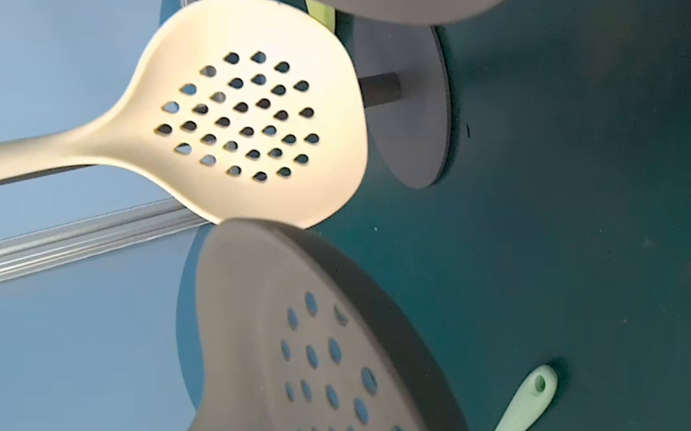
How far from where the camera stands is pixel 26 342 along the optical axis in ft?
2.432

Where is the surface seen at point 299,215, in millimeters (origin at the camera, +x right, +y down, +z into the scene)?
(-22, 0, 307)

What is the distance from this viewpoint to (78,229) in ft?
2.654

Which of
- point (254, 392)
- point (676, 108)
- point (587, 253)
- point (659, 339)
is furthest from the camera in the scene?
point (587, 253)

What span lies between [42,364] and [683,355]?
72.5 centimetres

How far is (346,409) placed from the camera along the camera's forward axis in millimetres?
117

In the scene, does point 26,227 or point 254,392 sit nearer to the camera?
point 254,392

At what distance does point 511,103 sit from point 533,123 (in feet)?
0.065

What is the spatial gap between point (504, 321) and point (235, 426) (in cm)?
21.8

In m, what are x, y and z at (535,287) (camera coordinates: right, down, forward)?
(0.111, 0.038, 0.295)

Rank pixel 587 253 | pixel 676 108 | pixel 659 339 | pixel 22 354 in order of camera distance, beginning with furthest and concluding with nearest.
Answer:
1. pixel 22 354
2. pixel 587 253
3. pixel 659 339
4. pixel 676 108

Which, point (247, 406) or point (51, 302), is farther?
point (51, 302)

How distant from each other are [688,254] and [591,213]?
53 millimetres

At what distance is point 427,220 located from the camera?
1.338ft

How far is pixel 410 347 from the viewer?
3.65 inches

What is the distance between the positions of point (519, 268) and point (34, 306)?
669 millimetres

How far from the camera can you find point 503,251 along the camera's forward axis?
0.318m

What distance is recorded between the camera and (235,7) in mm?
279

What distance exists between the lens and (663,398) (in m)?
0.219

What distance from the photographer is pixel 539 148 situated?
26.6 centimetres

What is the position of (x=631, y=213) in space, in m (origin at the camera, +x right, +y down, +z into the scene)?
(0.125, -0.001, 0.216)

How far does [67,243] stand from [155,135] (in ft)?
1.868

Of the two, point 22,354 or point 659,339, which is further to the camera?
point 22,354
